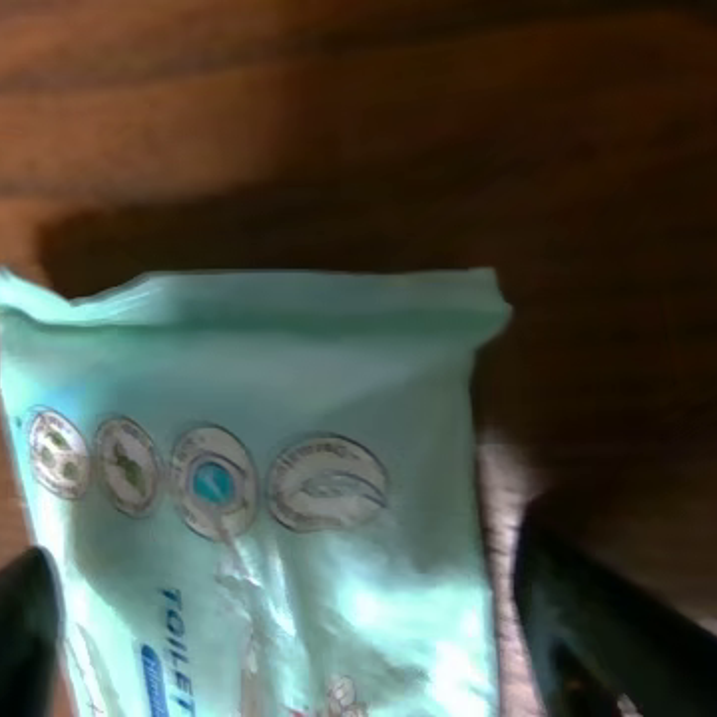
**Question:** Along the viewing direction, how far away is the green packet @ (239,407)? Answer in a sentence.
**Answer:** From where the picture was taken, the green packet @ (239,407) is about 89 mm away.

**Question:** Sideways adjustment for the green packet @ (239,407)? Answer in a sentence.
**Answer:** The sideways correction needed to align the end effector with the green packet @ (239,407) is 4 mm to the left.

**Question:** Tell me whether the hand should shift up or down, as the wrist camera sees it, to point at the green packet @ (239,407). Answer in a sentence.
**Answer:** Seen from the hand camera, aiming at the green packet @ (239,407) calls for a shift up.

